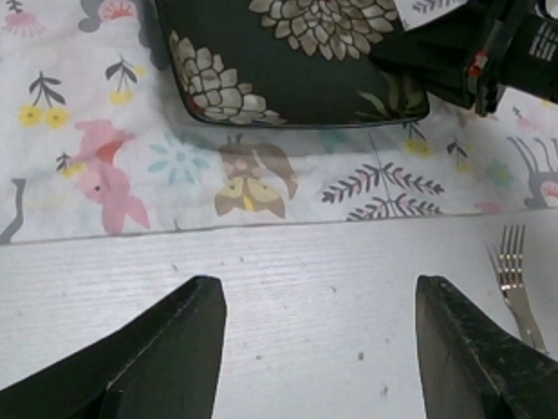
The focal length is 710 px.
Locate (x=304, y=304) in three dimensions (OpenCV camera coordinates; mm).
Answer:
(17, 60, 450)

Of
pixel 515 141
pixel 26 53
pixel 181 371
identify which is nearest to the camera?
pixel 181 371

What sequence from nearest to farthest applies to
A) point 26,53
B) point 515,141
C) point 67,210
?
point 67,210 < point 26,53 < point 515,141

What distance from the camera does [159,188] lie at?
1.447ft

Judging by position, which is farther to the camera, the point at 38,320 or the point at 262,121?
the point at 262,121

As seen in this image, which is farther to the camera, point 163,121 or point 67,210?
point 163,121

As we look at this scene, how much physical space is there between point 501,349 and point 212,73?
413mm

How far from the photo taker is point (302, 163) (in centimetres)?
49.5

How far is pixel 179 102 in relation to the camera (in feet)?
1.551

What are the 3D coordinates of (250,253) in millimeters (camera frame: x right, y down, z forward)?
(-18, 28, 450)

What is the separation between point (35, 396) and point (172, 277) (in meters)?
0.338

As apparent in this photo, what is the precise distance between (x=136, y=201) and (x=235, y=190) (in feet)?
0.216

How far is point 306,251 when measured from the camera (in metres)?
0.467

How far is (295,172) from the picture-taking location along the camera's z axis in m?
0.490

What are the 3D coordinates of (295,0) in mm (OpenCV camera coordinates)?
(13, -163, 552)

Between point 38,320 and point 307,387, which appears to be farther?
point 307,387

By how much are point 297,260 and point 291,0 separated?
0.705 ft

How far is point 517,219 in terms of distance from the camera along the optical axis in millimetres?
562

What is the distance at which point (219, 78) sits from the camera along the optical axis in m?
0.488

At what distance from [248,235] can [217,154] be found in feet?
0.191

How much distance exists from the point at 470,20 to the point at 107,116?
271 mm

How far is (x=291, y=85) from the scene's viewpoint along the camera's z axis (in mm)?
514

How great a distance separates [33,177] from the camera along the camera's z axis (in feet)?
1.356
